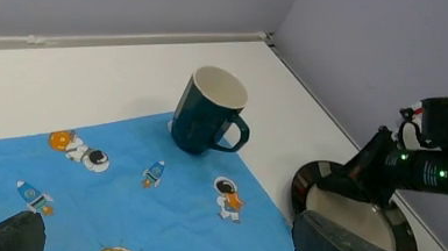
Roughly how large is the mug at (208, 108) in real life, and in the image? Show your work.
Actual size ≈ 11.5 cm
Opposite edges: (206, 66), (211, 149)
Apparent size = √((211 - 206)² + (149 - 66)²) = 83 px
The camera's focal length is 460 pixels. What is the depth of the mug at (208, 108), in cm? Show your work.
Depth = focal length · actual size / apparent size = 460 · 11.5 / 83 = 63.7 cm
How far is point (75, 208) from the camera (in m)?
0.533
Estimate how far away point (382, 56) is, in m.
0.851
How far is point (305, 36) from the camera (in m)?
0.976
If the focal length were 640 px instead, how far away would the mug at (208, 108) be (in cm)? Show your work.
Depth = focal length · actual size / apparent size = 640 · 11.5 / 83 = 88.7 cm
